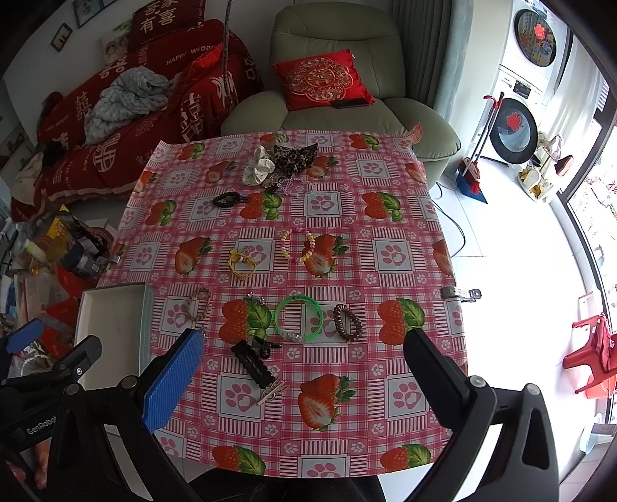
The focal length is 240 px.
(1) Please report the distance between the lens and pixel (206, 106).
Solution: 33.4 inches.
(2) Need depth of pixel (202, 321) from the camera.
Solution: 14.5 inches.
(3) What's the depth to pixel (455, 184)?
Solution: 51.2 inches.
